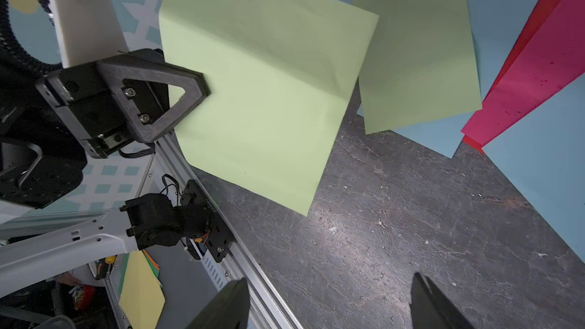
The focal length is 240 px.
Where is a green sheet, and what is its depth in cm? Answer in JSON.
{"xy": [275, 41], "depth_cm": 16.9}
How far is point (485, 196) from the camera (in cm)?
27.9
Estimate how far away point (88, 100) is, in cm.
18.5
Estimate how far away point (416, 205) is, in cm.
31.9
